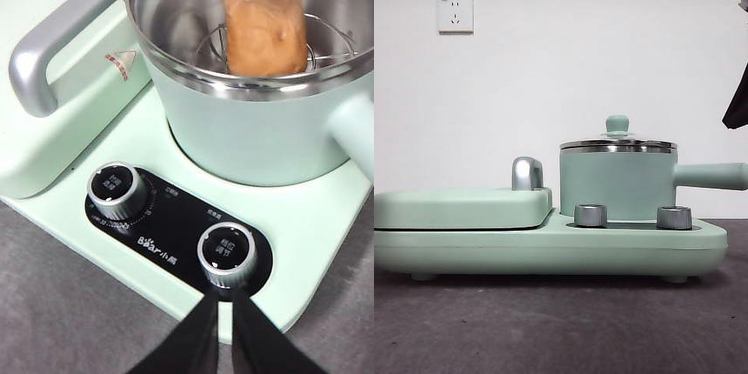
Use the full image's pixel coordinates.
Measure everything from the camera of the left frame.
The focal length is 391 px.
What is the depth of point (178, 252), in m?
0.243
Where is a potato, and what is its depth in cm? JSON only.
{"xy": [264, 34], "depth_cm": 22.0}
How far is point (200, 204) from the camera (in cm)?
25.8
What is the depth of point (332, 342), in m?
0.261
